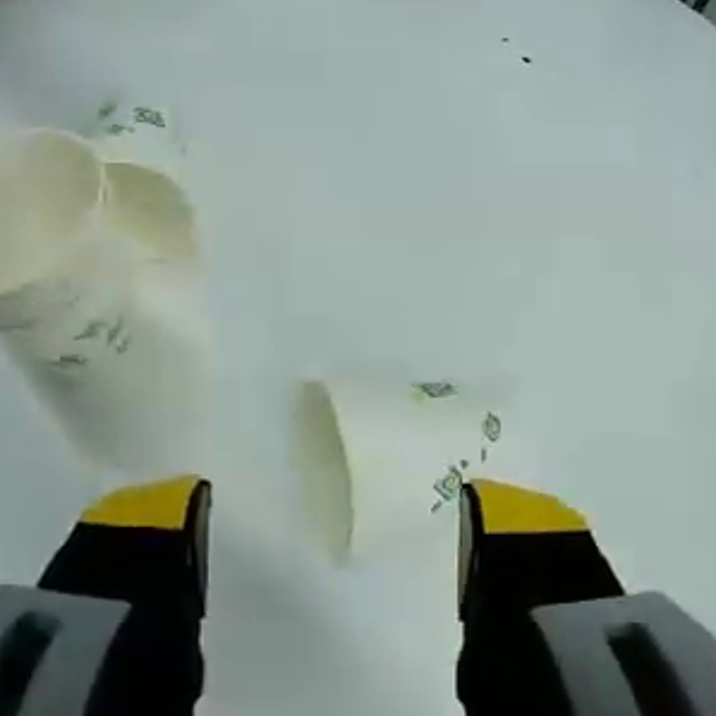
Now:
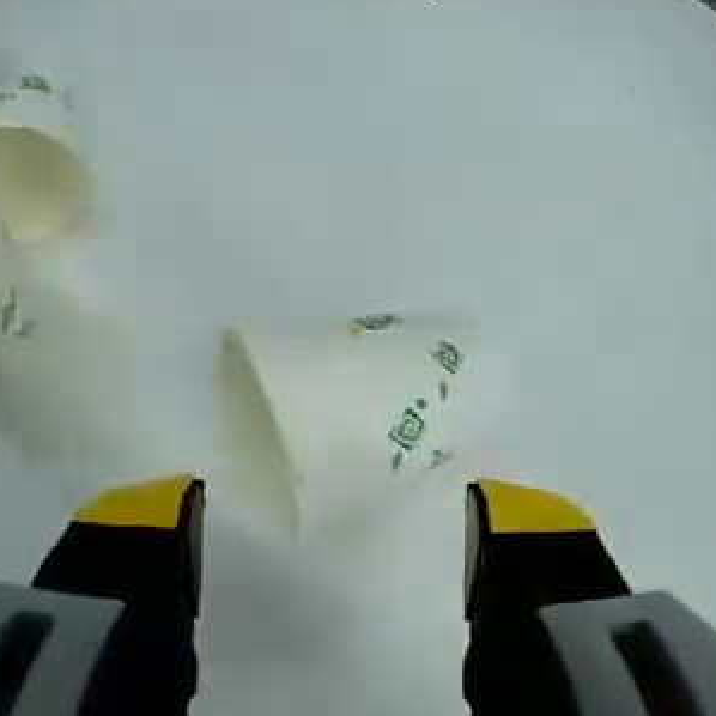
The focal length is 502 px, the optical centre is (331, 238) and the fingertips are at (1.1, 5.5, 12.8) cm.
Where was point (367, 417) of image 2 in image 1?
[418, 471]
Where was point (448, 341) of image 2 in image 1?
[494, 413]
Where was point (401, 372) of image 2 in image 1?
[451, 435]
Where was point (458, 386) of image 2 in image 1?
[494, 452]
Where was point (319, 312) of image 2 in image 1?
[388, 364]
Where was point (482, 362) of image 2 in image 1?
[516, 431]
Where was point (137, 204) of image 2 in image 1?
[235, 242]
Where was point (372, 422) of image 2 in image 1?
[421, 473]
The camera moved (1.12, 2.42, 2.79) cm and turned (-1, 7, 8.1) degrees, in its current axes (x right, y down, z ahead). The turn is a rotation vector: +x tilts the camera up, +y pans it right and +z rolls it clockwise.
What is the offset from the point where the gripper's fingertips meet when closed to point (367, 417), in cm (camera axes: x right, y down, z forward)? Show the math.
In image 1: (418, 471)
Lens distortion: too large to triangulate
Depth ≈ 13.6 cm
Right of the camera ≈ 1.0 cm
Down from the camera ≈ 5.1 cm
Offset = (right, down, depth) - fingertips = (1.0, 5.1, 13.6) - (1.1, 5.5, 12.8) = (-0.1, -0.4, 0.8) cm
Would the fingertips close on that exact spot? maybe
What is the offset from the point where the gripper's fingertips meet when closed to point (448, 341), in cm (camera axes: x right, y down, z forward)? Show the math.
In image 1: (494, 413)
Lens distortion: too large to triangulate
Depth ≈ 16.3 cm
Right of the camera = (x - centre x) × depth / focal length = (448 - 331) × 16.3 / 502 = 3.8 cm
Down from the camera = (y - centre y) × depth / focal length = (341 - 238) × 16.3 / 502 = 3.3 cm
Offset = (right, down, depth) - fingertips = (3.8, 3.3, 16.3) - (1.1, 5.5, 12.8) = (2.7, -2.2, 3.5) cm
Would the fingertips close on that exact spot? no
